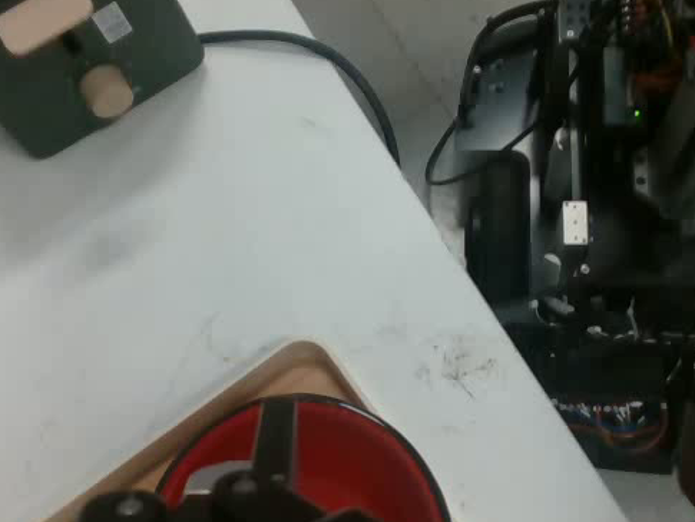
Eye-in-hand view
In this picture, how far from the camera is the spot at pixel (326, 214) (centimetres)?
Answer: About 54.5 cm
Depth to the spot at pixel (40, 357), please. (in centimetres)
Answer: About 53.8 cm
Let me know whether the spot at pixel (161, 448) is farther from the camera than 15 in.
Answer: Yes
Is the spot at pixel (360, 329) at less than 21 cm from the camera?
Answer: No
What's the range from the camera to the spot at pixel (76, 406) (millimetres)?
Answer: About 526 mm
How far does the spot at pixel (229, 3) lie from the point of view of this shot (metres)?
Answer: About 0.602 m
